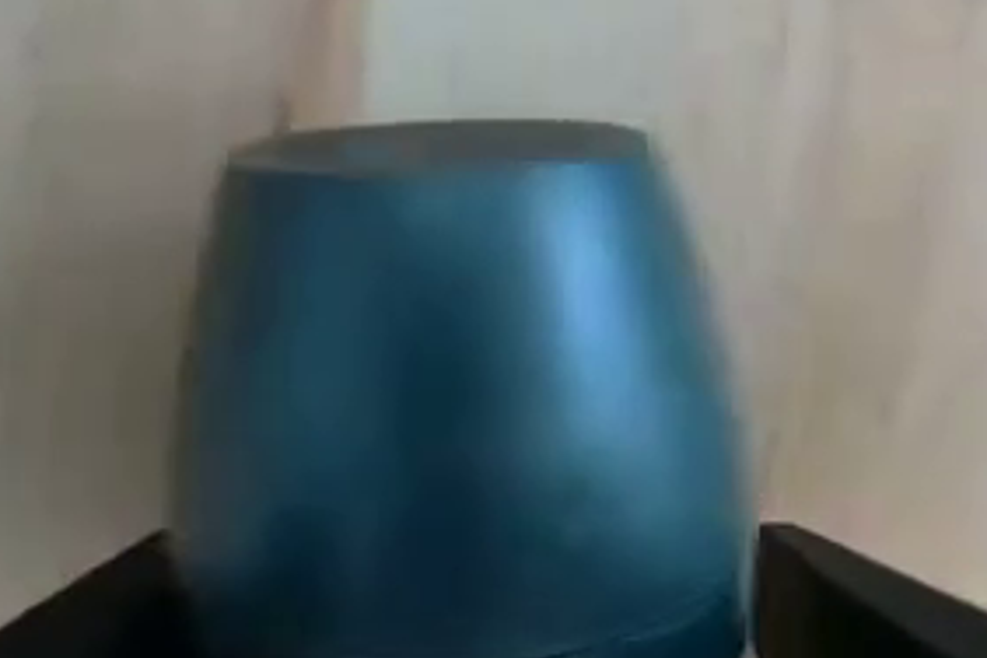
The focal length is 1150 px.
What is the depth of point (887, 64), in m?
0.11
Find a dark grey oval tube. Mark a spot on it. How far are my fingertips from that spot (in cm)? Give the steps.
Where the fingertips would meet: at (503, 595), depth ~ 10.9 cm
Dark grey oval tube: at (467, 404), depth ~ 8.3 cm
Ahead = object depth - fingertip depth = 8.3 - 10.9 = -2.6 cm
Right of the fingertips ~ -0.5 cm
Down from the fingertips ~ -1.8 cm
Distance = sqrt(ahead**2 + right**2 + down**2) = sqrt((-2.6)**2 + (-0.5)**2 + (-1.8)**2) = 3.2 cm
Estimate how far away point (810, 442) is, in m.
0.12
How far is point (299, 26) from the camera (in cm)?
10.5
